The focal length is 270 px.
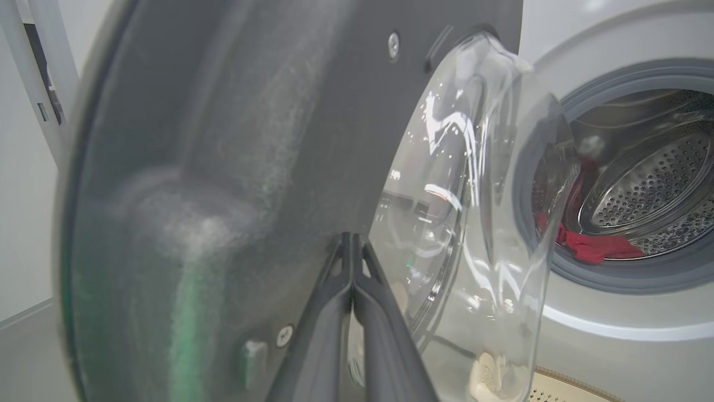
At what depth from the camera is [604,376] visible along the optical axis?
440 millimetres

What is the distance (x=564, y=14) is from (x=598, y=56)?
0.224 feet

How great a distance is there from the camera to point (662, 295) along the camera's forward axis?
0.379 m

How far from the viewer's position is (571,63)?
33.4 centimetres

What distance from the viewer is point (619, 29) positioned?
0.299 meters

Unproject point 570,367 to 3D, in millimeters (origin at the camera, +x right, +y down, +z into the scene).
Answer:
(374, 272, 465)

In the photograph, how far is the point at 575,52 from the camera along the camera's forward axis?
0.328 meters

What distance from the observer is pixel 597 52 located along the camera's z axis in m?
0.317

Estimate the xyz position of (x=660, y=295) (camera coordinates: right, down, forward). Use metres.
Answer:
(0.446, 0.120, 0.379)

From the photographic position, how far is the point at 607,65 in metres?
0.317

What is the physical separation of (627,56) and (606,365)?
1.555 ft

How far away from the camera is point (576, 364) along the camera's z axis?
0.458 meters

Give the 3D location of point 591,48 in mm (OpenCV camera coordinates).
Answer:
(286, -204, 319)

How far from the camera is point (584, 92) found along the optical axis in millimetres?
338
